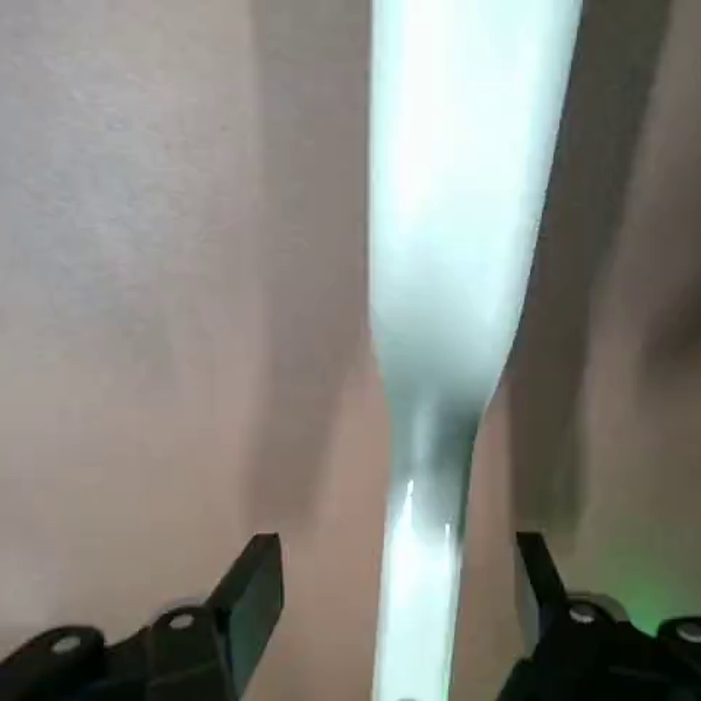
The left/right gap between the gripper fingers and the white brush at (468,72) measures 1.6 centimetres right.
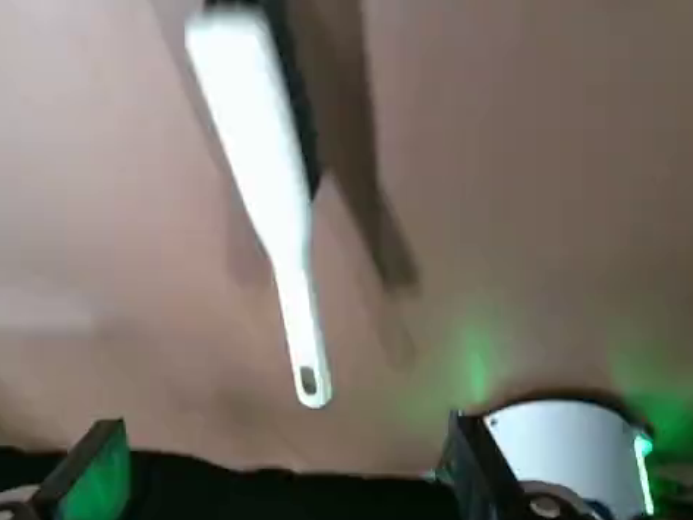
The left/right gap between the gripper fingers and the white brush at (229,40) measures 3.7 centimetres left.
